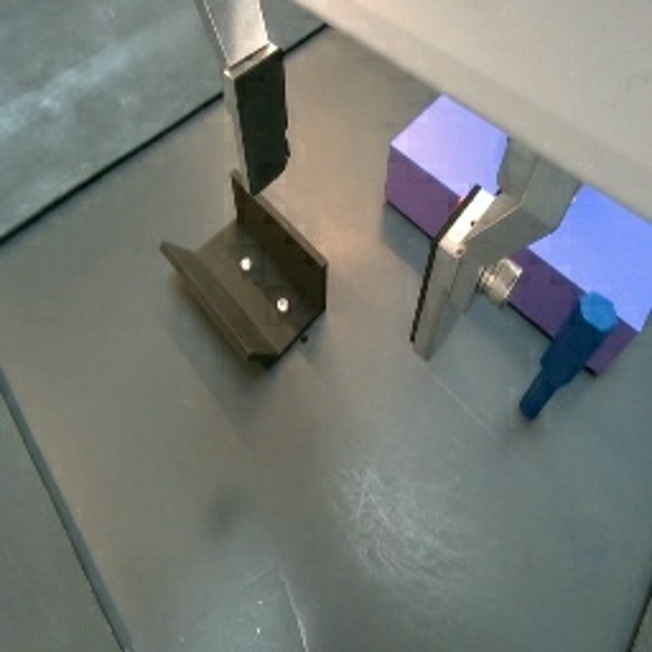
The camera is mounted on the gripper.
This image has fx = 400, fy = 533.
Prompt: What is the direct line distance between the lavender slab seen at (454, 159) and the dark fixture seen at (250, 286)?
Response: Around 207 mm, point to point.

Prompt: Which is at less depth: the point at (294, 551) or the lavender slab seen at (454, 159)?
Response: The point at (294, 551), it seems.

Prompt: Which has more distance from the camera: the dark fixture seen at (250, 286) or the point at (294, 459)?
Response: The dark fixture seen at (250, 286).

Prompt: Need the closer of the point at (355, 505) and the point at (161, 271) to the camera.
Response: The point at (355, 505), I think.

Prompt: how far away is the point at (324, 538) from the camera in this shot
Response: Roughly 276 mm from the viewpoint.

